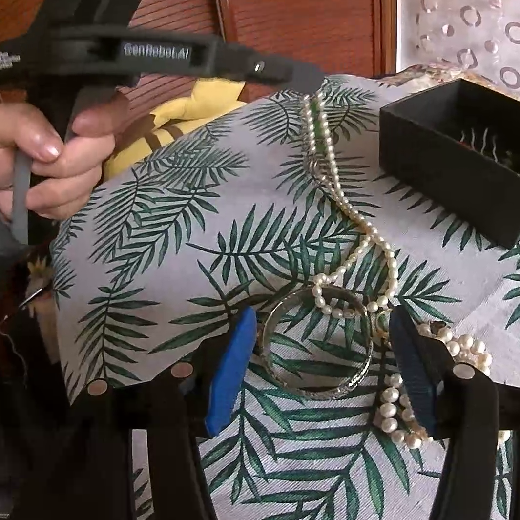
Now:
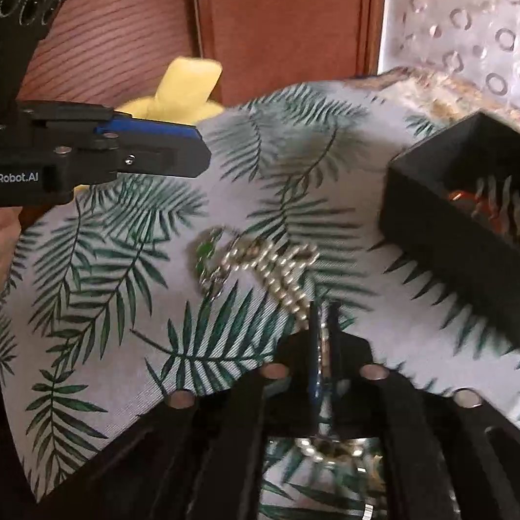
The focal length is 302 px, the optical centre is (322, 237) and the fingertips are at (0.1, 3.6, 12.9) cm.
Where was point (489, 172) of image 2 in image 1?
[471, 126]
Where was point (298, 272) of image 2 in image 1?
[320, 195]
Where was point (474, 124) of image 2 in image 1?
[457, 87]
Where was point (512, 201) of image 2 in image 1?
[490, 143]
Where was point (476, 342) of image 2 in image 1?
[460, 238]
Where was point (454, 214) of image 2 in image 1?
[427, 135]
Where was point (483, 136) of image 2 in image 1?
[465, 98]
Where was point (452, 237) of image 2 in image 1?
[430, 155]
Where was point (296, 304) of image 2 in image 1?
[318, 214]
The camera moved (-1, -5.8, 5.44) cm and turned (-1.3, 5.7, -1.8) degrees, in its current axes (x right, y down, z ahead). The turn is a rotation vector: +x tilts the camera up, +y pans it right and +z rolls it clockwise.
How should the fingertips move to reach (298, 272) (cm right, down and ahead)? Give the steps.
In image 1: (320, 195)
Lens distortion: small
Corrected for the turn = (320, 195) rotated by (1.3, -5.7, 1.8) degrees = (291, 187)
Shift in y = 187 - 272 = -85 px
Pixels from centre = 187 - 237 = -50 px
Depth = (focal length * move down - pixels from centre * move ahead) / shift = (302 * (-5.8) - (-50) * 5.44) / (-85) = (-1751.6 - (-272)) / (-85) = -1479.6 / (-85) = 17.4 cm
Right of the camera = (x - centre x) * depth / focal length = (298 - 322) * 17.4 / 302 = -1.4 cm
Down from the camera = (y - centre y) * depth / focal length = (272 - 237) * 17.4 / 302 = 2.0 cm
Offset = (right, down, depth) - fingertips = (-1.4, 2.0, 17.4) - (0.1, 3.6, 12.9) = (-1.5, -1.6, 4.5) cm
Between the fingers? no
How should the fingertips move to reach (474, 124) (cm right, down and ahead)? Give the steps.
In image 1: (457, 87)
Lens distortion: too large to triangulate
Estimated depth ≈ 20.1 cm
Right of the camera ≈ 11.8 cm
Down from the camera ≈ -8.8 cm
Offset = (right, down, depth) - fingertips = (11.8, -8.8, 20.1) - (0.1, 3.6, 12.9) = (11.7, -12.4, 7.2) cm
Between the fingers? no
